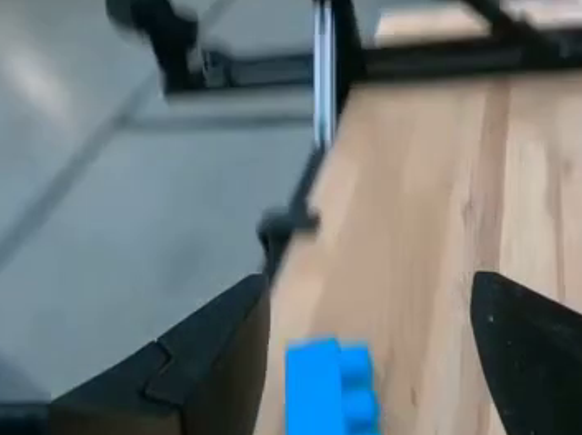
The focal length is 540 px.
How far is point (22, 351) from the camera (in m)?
1.65
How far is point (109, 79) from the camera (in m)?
2.93
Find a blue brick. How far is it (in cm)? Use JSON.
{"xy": [335, 409], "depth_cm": 33.1}
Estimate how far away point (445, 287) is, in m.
0.42
